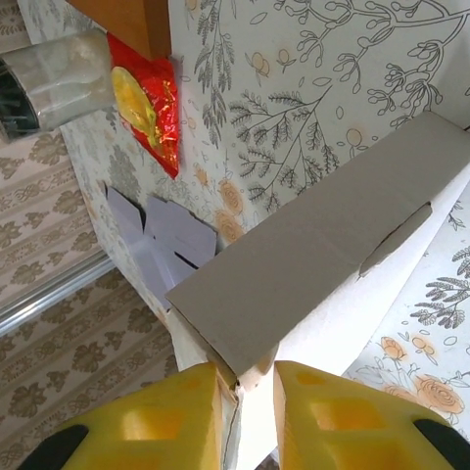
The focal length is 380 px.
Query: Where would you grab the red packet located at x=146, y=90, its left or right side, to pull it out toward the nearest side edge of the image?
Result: Left
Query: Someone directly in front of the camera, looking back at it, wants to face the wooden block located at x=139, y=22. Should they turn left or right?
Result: Right
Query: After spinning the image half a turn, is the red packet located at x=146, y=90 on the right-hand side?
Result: Yes
